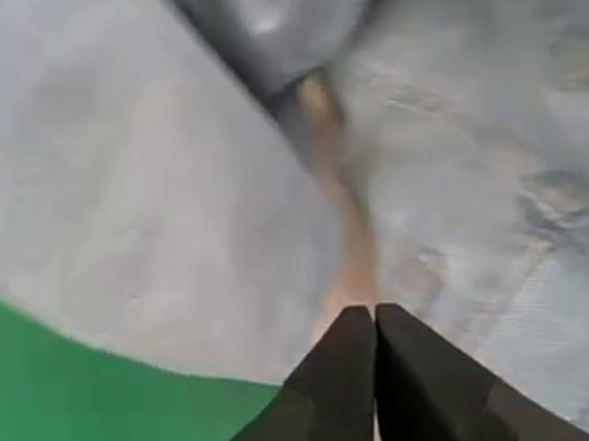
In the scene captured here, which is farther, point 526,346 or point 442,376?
point 526,346

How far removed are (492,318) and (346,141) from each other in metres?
0.095

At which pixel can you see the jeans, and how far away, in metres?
(273, 344), 0.257 metres

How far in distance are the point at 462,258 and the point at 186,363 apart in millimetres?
124

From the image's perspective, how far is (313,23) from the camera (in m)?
0.228

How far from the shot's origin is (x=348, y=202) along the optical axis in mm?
260

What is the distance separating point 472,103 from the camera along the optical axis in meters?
0.245

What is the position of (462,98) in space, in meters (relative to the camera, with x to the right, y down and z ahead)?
(0.068, -0.049, 0.245)

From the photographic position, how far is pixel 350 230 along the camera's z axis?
0.261 m

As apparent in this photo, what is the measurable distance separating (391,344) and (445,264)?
0.170m

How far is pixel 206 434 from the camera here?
37.4cm

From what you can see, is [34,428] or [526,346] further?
[34,428]

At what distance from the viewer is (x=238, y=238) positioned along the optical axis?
0.247m

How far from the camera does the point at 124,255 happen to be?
24.7 cm

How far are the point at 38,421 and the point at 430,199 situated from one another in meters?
0.279

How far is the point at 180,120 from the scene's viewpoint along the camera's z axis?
0.234m

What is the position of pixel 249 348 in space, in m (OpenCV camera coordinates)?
(-0.019, 0.054, 0.256)
